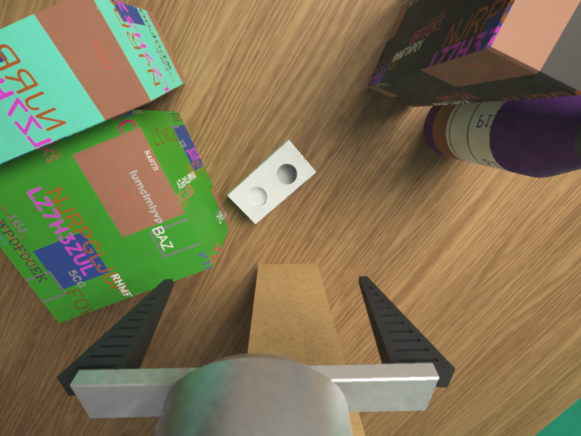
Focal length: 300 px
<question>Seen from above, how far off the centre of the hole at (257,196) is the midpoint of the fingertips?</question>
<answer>0.023 m</answer>
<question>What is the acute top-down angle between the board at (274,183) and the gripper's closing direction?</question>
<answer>41°</answer>
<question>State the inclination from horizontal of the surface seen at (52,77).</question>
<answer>12°</answer>
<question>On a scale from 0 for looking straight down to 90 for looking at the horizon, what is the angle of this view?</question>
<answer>19°</answer>
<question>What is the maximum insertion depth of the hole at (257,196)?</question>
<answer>0.004 m</answer>
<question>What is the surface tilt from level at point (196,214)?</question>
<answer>90°</answer>
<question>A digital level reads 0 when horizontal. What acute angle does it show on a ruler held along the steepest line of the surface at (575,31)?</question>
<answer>0°</answer>
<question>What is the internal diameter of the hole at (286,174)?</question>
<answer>0.016 m</answer>
